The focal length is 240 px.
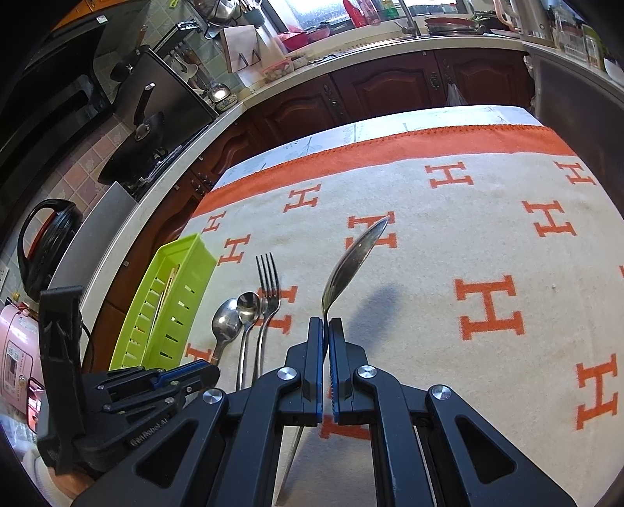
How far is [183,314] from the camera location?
237 millimetres

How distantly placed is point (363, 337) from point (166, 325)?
8.04 inches

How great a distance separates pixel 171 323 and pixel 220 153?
2.133 ft

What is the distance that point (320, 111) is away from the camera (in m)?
0.75

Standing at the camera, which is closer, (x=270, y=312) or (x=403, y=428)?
(x=403, y=428)

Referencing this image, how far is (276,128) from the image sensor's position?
0.84 meters

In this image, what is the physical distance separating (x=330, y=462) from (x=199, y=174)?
71.9 centimetres

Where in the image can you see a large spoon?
(353, 259)

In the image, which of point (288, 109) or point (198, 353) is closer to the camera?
point (198, 353)

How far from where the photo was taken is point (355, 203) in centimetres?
24.7

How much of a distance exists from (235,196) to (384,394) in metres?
0.41

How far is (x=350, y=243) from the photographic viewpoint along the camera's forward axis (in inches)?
8.58

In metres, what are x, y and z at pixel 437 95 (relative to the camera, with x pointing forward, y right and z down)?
(0.603, 0.402, -0.600)

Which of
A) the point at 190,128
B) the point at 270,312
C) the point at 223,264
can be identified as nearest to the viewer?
the point at 270,312

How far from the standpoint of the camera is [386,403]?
6.3cm

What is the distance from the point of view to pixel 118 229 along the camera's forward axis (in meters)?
0.40

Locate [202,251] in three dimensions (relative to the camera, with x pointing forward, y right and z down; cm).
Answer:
(27.3, -15.1, -2.0)

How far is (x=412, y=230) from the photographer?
19.7 cm
